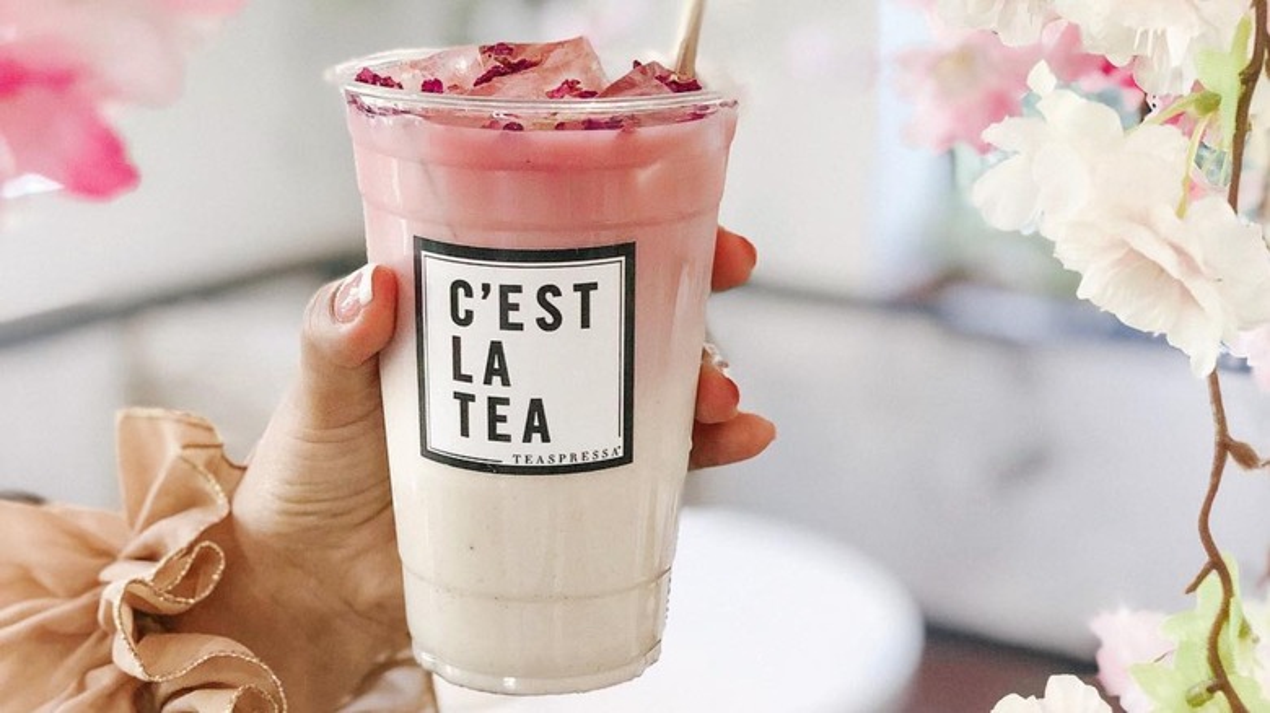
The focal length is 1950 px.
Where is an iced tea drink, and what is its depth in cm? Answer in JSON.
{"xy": [539, 349], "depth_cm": 46.7}
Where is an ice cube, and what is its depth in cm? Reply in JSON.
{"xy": [538, 69], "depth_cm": 47.5}
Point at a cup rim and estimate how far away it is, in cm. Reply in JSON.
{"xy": [508, 103], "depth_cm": 45.0}
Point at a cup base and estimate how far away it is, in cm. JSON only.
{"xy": [538, 684], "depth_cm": 50.2}
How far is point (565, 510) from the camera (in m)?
0.485
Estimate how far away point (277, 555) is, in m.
0.609
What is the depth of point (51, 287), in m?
0.736
